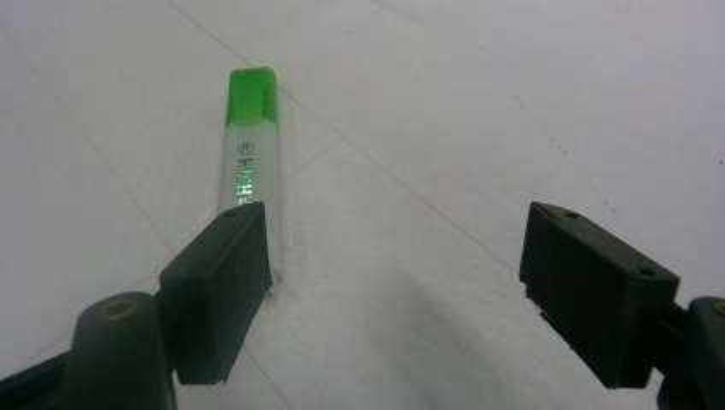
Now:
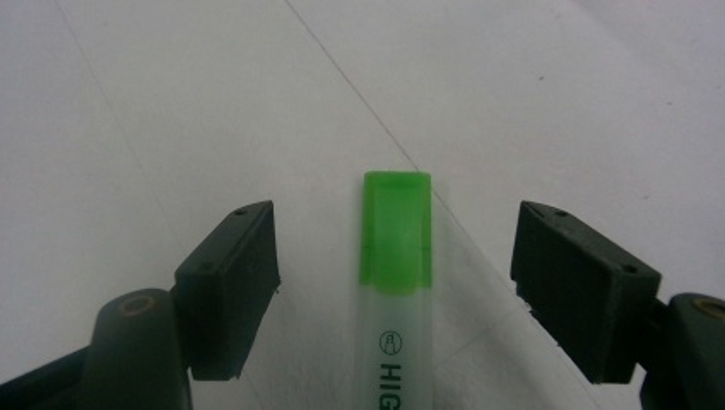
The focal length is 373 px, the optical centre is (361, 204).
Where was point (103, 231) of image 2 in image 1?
[23, 142]
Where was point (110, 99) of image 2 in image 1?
[37, 68]
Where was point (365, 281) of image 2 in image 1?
[229, 123]
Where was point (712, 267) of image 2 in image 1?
[459, 105]
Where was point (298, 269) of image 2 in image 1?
[185, 141]
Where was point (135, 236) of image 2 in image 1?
[52, 141]
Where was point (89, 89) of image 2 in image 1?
[19, 64]
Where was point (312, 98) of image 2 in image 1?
[197, 54]
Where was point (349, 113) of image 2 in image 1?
[223, 58]
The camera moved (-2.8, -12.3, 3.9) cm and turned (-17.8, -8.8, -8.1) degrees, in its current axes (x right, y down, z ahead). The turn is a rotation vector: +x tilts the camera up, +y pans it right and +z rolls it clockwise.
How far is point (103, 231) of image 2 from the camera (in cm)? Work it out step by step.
In image 1: (23, 142)
Lens distortion: small
With the camera's turn undone = (23, 142) rotated by (17.8, 8.8, 8.1) degrees = (103, -17)
Parallax in y = -17 - 231 = -248 px
Pixels from centre = -17 - 204 = -221 px
Depth = (focal length * move down - pixels from centre * move ahead) / parallax = (373 * (-12.3) - (-221) * 3.9) / (-248) = (-4587.9 - (-861.9)) / (-248) = -3726 / (-248) = 15.0 cm
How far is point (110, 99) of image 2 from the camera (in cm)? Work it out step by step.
In image 1: (37, 68)
Lens distortion: small
With the camera's turn undone = (37, 68) rotated by (17.8, 8.8, 8.1) degrees = (108, -105)
Parallax in y = -105 - 99 = -204 px
Pixels from centre = -105 - 204 = -309 px
Depth = (focal length * move down - pixels from centre * move ahead) / parallax = (373 * (-12.3) - (-309) * 3.9) / (-204) = (-4587.9 - (-1205.1)) / (-204) = -3382.8 / (-204) = 16.6 cm
